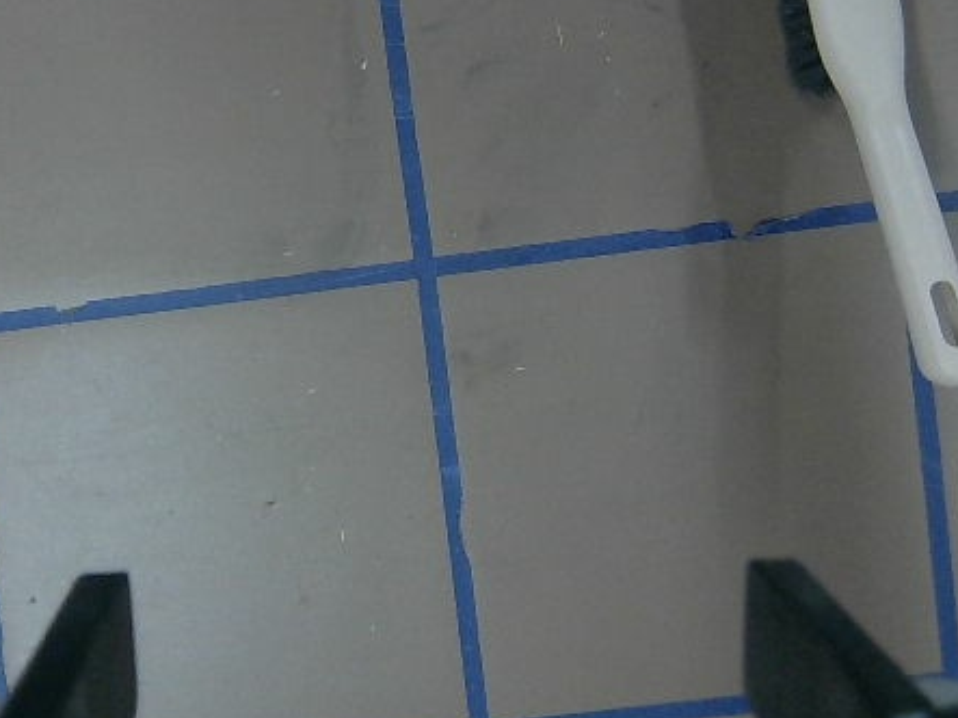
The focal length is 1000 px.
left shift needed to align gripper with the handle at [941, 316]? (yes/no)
no
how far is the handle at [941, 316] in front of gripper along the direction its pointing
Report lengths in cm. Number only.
25.6
